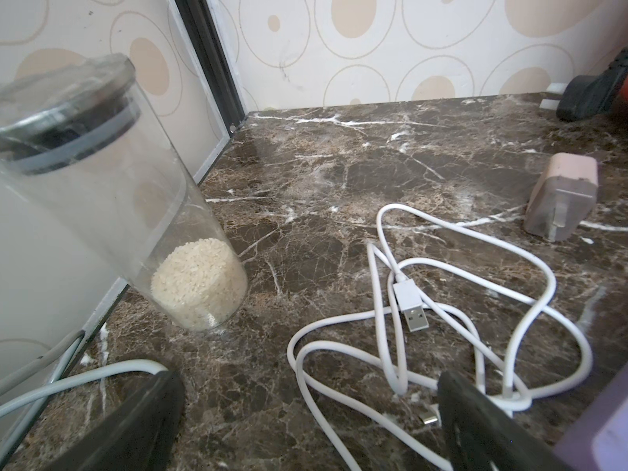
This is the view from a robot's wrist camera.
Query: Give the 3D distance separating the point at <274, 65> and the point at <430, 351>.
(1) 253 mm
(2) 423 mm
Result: 2
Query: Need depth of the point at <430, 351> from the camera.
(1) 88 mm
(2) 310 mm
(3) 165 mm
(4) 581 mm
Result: 3
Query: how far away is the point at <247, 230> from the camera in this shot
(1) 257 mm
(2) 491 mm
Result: 1
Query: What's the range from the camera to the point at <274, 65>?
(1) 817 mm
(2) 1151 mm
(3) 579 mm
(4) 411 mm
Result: 4
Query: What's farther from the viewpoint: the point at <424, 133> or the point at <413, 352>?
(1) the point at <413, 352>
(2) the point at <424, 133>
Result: 2
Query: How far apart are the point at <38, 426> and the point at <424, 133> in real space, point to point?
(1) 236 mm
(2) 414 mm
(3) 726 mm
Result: 2
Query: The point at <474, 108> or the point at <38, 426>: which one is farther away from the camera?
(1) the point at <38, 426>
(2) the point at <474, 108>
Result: 2
